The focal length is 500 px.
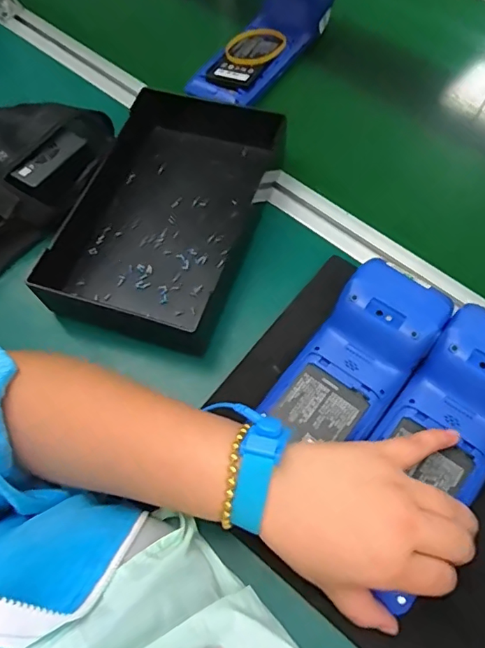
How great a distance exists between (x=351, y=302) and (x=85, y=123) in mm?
352

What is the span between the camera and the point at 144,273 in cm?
48.3

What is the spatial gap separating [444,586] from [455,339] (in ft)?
0.56

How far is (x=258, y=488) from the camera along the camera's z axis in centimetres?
30.4

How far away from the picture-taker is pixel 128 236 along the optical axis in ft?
1.65

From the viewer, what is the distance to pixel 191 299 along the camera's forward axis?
469 millimetres

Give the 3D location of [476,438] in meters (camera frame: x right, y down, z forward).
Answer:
(0.171, 0.084, 0.367)

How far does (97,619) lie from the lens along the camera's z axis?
243 mm

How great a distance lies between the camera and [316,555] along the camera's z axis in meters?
0.30

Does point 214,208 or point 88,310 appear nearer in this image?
point 88,310

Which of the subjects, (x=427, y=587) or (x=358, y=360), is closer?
(x=427, y=587)

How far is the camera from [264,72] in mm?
592

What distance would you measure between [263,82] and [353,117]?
0.639ft

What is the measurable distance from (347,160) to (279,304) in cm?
40.9

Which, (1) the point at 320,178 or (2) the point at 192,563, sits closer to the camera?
(2) the point at 192,563

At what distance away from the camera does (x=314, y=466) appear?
1.004 ft

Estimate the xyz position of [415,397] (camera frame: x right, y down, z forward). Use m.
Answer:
(0.134, 0.057, 0.387)

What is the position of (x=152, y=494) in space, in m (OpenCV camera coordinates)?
(-0.058, 0.111, 0.325)

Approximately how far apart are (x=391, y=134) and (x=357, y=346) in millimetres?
477

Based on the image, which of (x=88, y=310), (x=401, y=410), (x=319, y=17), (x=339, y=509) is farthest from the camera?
(x=319, y=17)

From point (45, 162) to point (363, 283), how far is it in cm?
33.2

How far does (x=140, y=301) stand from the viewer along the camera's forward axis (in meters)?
0.47

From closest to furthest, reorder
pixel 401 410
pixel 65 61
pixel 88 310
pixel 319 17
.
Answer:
pixel 401 410, pixel 88 310, pixel 319 17, pixel 65 61
